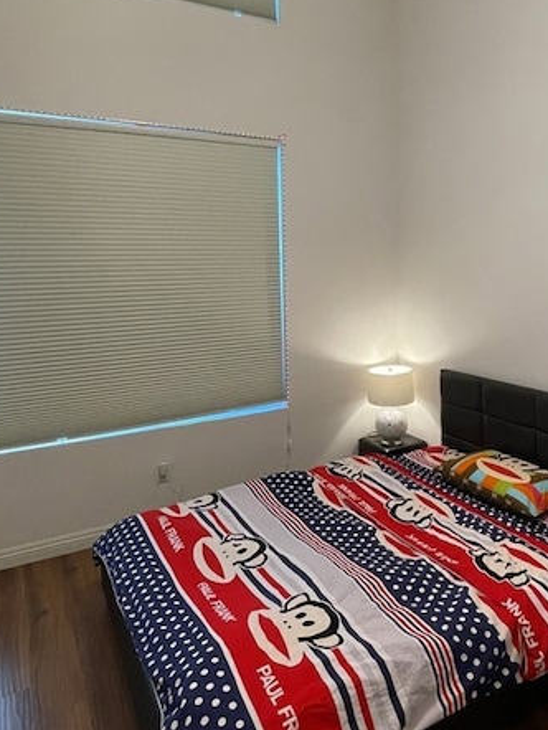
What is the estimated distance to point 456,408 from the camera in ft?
11.1

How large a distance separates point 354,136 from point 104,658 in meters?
3.07

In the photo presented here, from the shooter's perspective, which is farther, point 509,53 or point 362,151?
point 362,151

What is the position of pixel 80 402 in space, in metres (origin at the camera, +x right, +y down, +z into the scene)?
(-0.99, 0.16, 3.28)

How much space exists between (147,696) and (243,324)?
6.78 ft

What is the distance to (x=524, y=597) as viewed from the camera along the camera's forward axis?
196cm

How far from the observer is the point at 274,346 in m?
3.71

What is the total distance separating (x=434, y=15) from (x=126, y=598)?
137 inches

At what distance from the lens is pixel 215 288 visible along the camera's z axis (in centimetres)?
348

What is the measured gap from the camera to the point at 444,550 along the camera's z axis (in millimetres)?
2287

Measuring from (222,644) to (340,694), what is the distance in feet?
1.22

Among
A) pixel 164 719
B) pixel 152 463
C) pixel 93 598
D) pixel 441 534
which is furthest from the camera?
pixel 152 463

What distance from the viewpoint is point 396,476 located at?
302 centimetres

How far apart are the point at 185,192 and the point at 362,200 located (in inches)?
46.6

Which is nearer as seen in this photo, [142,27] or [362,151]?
[142,27]

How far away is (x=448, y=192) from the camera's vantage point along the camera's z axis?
341 centimetres

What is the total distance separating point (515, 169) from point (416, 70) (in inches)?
43.8

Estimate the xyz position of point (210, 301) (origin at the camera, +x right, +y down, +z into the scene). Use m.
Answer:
(-0.35, -0.40, 3.49)

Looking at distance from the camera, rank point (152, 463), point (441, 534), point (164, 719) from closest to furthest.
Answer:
point (164, 719) → point (441, 534) → point (152, 463)

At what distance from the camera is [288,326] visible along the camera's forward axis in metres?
3.68

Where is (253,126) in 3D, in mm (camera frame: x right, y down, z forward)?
(-114, -1438, 3363)

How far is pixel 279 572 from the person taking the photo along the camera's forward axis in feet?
7.27

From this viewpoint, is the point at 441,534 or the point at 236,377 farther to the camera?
the point at 236,377
